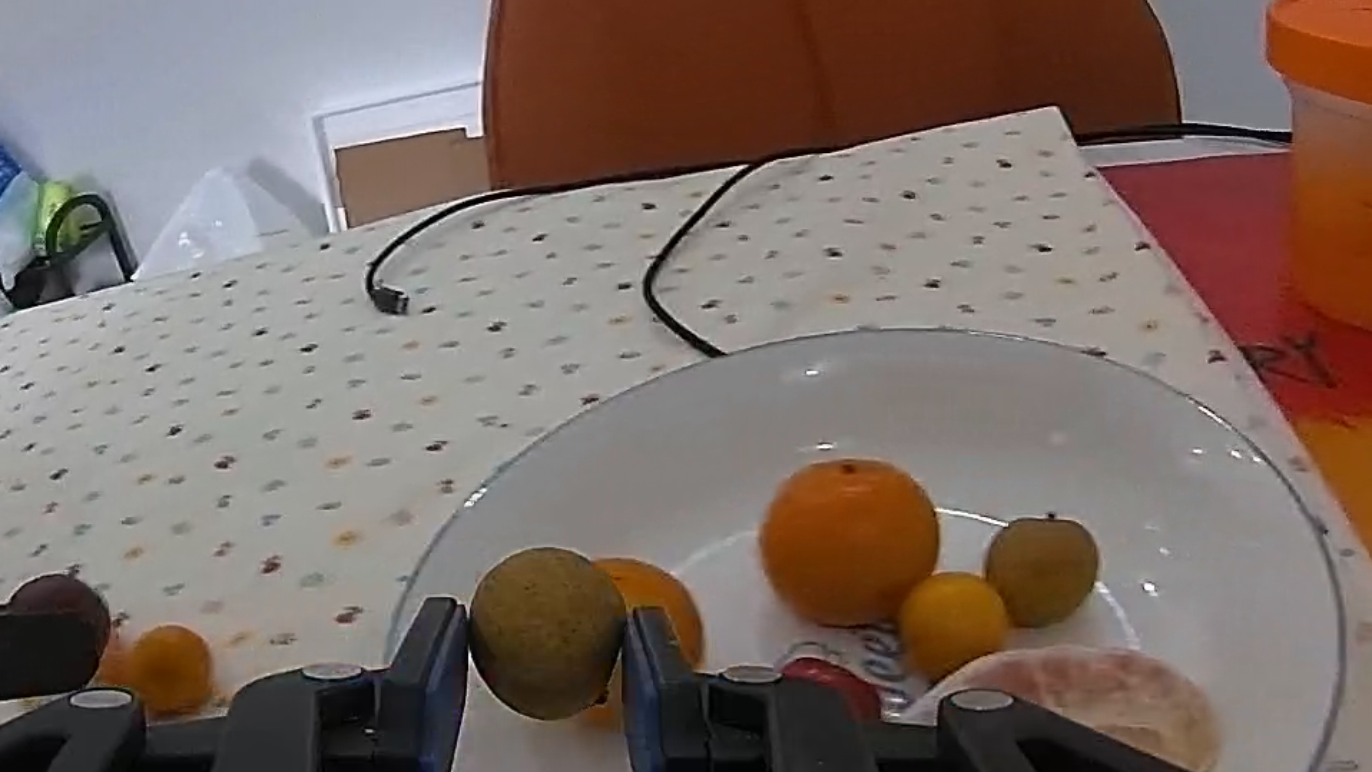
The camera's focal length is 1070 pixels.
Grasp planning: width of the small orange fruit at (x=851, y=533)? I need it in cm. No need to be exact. 4
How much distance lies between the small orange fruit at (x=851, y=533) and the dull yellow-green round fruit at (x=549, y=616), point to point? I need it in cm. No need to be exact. 12
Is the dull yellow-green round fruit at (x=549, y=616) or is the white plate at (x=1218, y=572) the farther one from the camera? white plate
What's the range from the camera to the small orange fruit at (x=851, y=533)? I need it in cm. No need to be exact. 23
